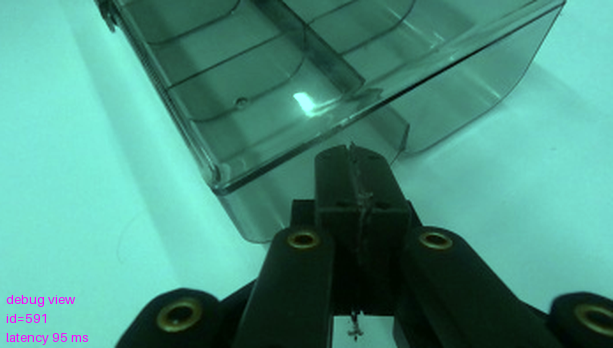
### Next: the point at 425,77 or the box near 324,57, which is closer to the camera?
The point at 425,77.

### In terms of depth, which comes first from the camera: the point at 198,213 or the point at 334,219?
The point at 334,219.

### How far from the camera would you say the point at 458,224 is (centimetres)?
About 12.8 centimeters.

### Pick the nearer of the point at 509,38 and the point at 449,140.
The point at 509,38.

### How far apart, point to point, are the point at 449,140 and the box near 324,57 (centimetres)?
About 5.9 centimeters.

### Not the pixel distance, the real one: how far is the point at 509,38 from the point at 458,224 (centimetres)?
About 6.1 centimeters.

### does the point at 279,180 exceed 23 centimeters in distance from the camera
No.

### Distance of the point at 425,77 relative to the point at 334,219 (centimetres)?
About 5.3 centimeters.

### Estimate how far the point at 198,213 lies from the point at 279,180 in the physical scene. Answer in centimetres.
About 5.4 centimeters.

